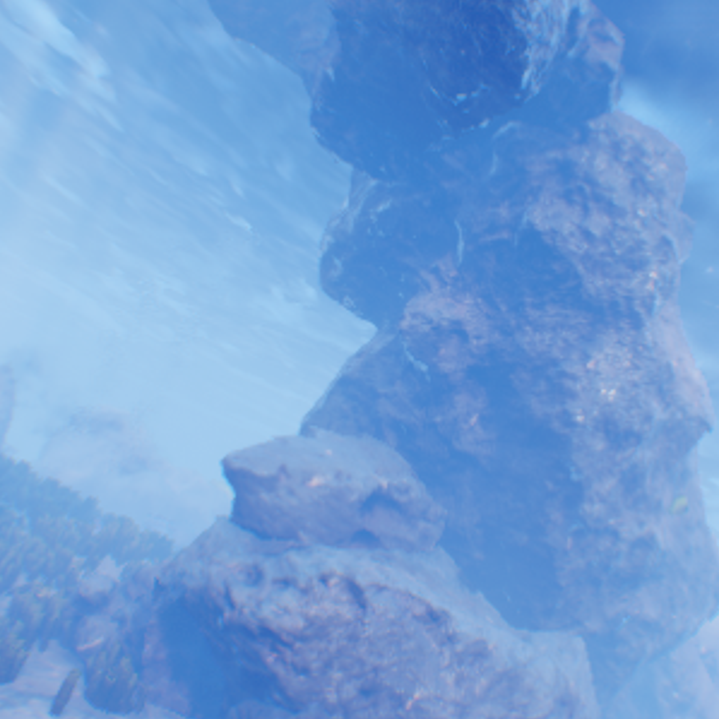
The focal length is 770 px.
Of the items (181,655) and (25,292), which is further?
(25,292)

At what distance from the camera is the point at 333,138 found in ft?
45.6

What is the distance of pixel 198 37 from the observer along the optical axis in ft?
61.1

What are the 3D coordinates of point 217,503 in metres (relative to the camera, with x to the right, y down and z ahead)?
(-5.59, 5.81, 32.73)

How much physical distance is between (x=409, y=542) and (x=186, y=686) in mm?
4236

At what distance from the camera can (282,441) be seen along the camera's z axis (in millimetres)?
13849

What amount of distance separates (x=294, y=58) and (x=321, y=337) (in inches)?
976

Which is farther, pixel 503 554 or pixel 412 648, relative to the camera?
pixel 503 554

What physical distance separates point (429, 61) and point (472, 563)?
9.47 m

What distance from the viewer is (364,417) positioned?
15.6 metres

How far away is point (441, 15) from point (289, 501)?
7.93 metres

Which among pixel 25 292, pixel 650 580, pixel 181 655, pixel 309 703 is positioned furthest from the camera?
pixel 25 292

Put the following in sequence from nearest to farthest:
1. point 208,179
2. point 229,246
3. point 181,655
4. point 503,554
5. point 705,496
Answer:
1. point 181,655
2. point 503,554
3. point 208,179
4. point 229,246
5. point 705,496

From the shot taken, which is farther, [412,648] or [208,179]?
[208,179]

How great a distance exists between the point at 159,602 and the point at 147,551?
679 centimetres

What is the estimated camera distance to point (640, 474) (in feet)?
45.6

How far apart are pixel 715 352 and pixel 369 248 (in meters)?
11.7

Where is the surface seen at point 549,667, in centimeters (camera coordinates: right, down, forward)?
(313, 496, 1246)

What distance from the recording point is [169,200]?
30.4 metres

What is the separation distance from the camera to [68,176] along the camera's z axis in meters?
33.3

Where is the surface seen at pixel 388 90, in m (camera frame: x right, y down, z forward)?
(0.51, -4.33, 12.13)

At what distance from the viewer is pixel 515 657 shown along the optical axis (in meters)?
12.1

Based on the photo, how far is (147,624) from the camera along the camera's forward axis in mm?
13348
